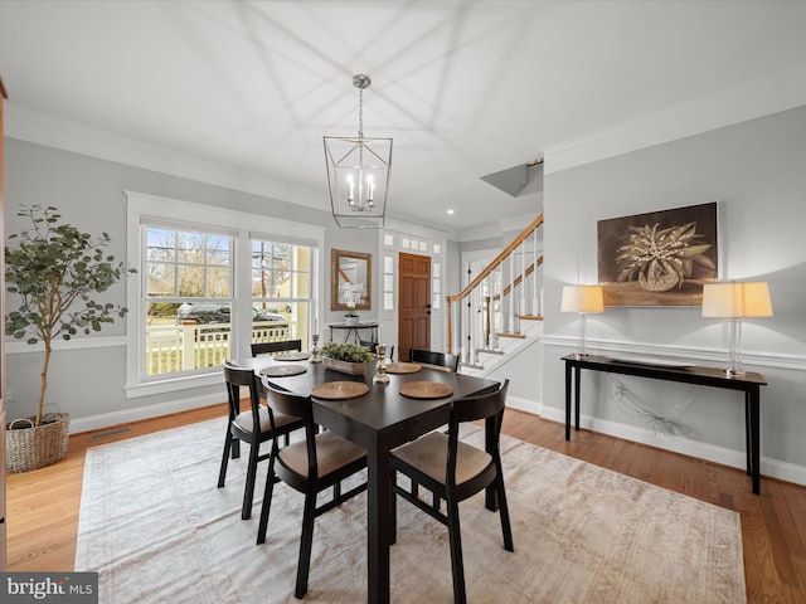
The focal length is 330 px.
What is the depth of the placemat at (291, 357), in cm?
270.4
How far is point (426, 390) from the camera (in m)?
1.735
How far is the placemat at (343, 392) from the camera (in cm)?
172.8
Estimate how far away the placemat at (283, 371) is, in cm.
220.1
